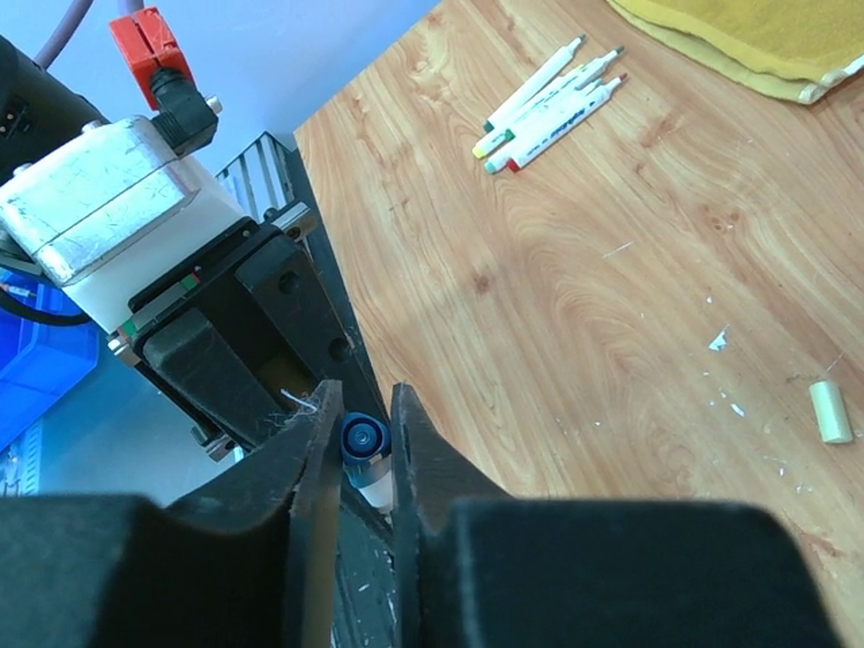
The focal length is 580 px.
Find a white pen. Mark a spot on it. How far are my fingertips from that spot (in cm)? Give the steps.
Where the fingertips would meet: at (369, 397), depth ≈ 14.9 cm
White pen: at (563, 54), depth ≈ 48.8 cm
Forward = object depth − fingertip depth = 48.8 − 14.9 = 33.9 cm
Right of the fingertips ≈ 15.0 cm
Down from the fingertips ≈ -24.4 cm
Total distance = √(forward² + right² + down²) = √(33.9² + 15.0² + (-24.4)²) = 44.4 cm
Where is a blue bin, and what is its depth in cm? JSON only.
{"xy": [34, 357], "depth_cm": 69.6}
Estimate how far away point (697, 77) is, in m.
0.418
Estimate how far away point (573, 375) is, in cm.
38.9
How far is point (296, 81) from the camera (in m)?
0.678
